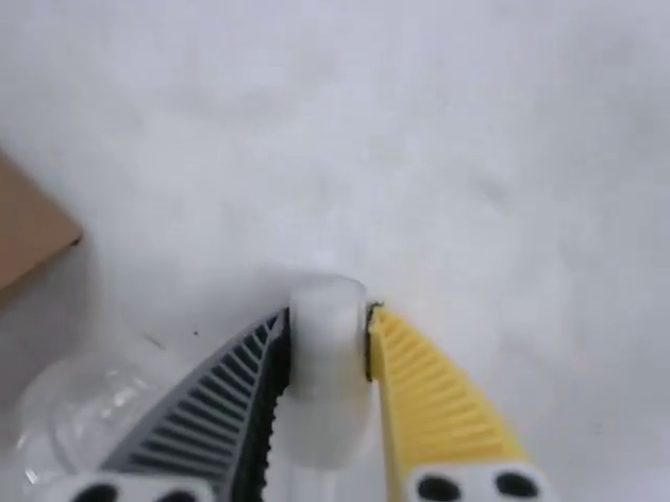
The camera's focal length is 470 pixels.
point (492, 15) depth from viewpoint	107 mm
point (338, 168) / point (392, 103) distance	20 mm
point (657, 123) depth from viewpoint	114 mm
viewer distance to point (392, 103)	114 mm
